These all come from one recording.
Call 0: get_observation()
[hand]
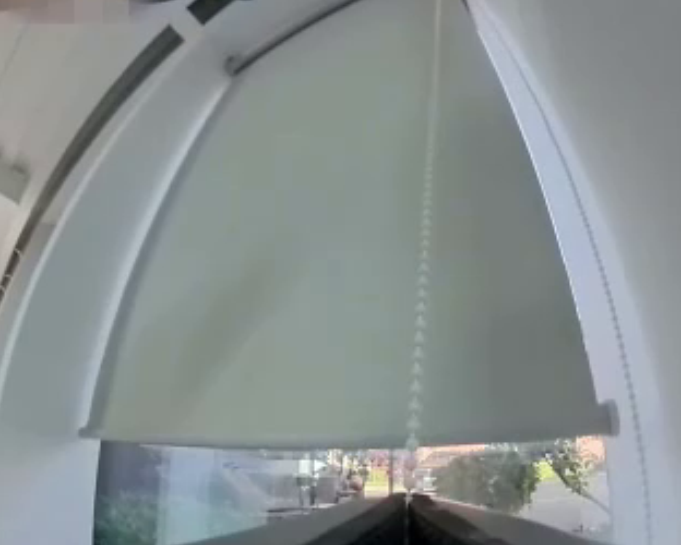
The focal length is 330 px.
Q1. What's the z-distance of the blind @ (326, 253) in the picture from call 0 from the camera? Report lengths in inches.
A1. 13.3 inches

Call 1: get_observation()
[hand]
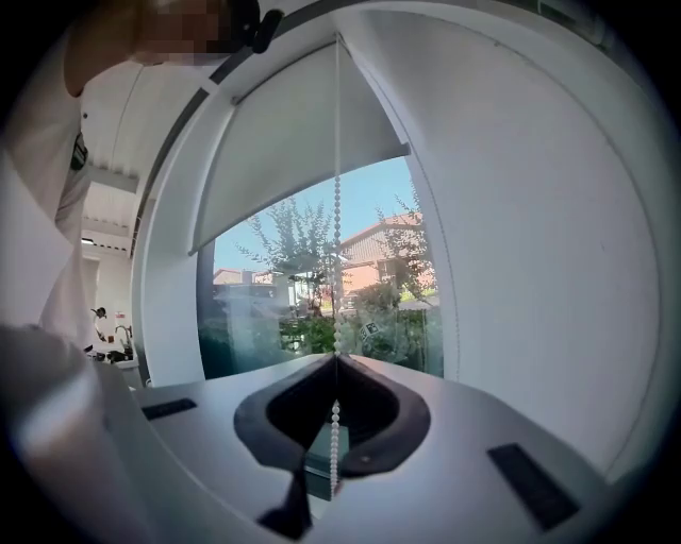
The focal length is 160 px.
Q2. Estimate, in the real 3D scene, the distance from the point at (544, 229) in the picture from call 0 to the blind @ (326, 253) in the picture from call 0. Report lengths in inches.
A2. 8.1 inches

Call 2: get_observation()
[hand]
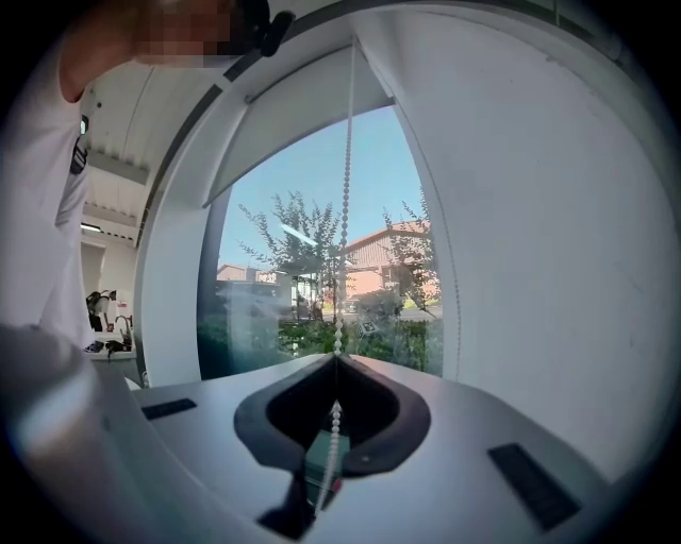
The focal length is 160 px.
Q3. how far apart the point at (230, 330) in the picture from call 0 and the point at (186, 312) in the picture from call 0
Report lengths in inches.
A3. 4.7 inches

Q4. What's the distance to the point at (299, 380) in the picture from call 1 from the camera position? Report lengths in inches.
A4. 2.7 inches

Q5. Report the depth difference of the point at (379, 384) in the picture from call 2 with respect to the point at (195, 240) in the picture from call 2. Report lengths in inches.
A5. -16.7 inches

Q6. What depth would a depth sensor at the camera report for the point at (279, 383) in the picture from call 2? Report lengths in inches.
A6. 2.5 inches

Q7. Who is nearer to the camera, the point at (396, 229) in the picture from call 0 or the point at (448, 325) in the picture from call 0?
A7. The point at (448, 325) in the picture from call 0

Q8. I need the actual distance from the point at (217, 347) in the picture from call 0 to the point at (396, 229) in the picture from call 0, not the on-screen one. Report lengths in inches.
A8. 9.2 inches

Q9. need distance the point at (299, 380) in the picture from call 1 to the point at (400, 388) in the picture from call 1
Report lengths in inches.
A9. 1.9 inches

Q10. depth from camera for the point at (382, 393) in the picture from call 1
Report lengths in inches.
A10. 2.6 inches

